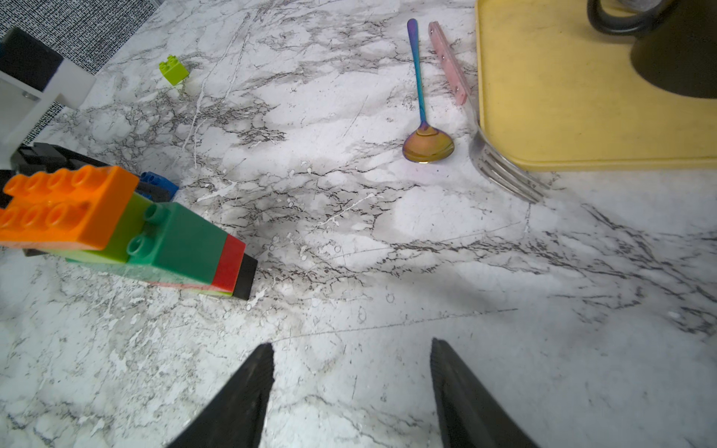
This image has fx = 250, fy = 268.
Am I right that the spoon at (x=426, y=146) is closer to the camera than the loose lime brick at (x=174, y=70), or not? Answer yes or no.
=> yes
Report the depth value at the yellow tray at (x=544, y=116).
=> 0.197 metres
When you look at this picture and think about how far things are from the camera, which would you say is nearer, the pink-handled fork at (x=505, y=170) or point (x=149, y=167)?
=> the pink-handled fork at (x=505, y=170)
How much distance lies between the pink-handled fork at (x=505, y=170) and the spoon at (x=426, y=146), point to point?
=> 0.058 metres
